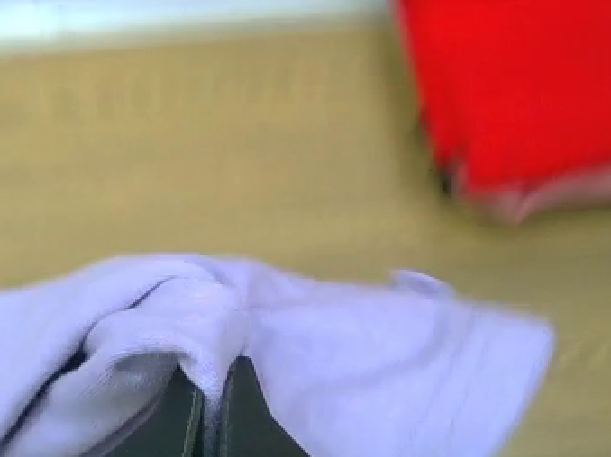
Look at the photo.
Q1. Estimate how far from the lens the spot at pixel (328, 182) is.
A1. 20.5 in.

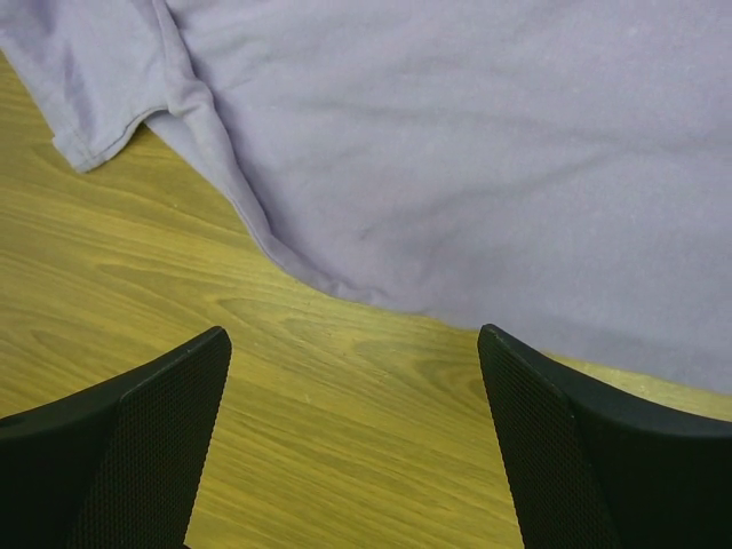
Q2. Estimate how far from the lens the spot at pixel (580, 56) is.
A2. 7.6 in.

